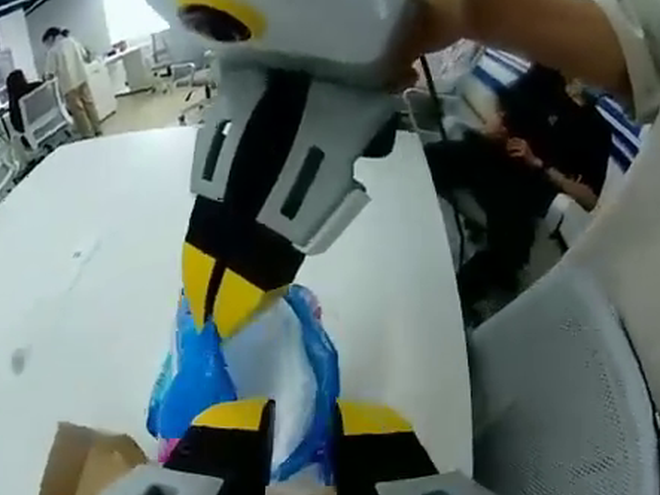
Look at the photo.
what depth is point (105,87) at 259.1 centimetres
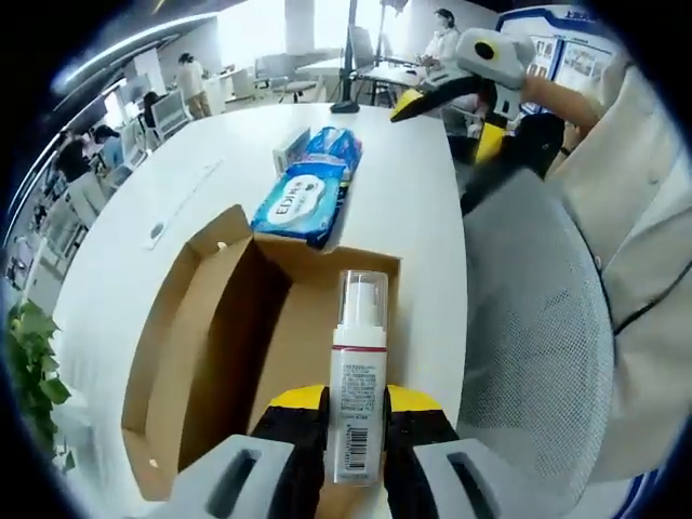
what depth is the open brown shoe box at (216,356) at 17.6 centimetres
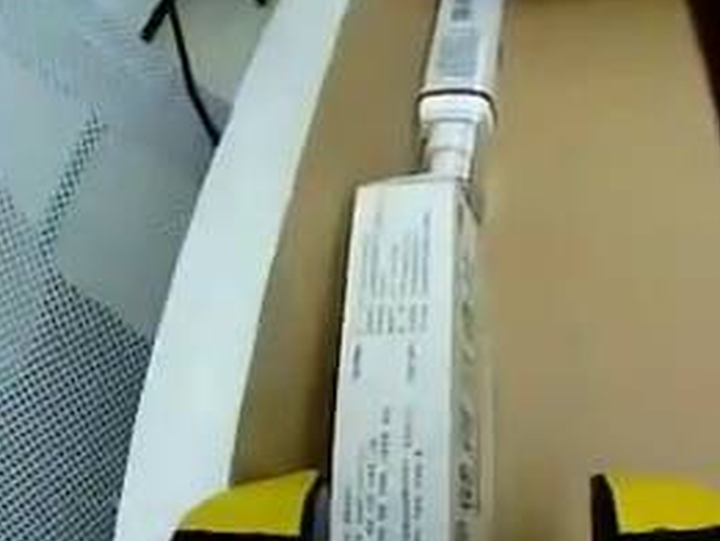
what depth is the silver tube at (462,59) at 21.4 centimetres
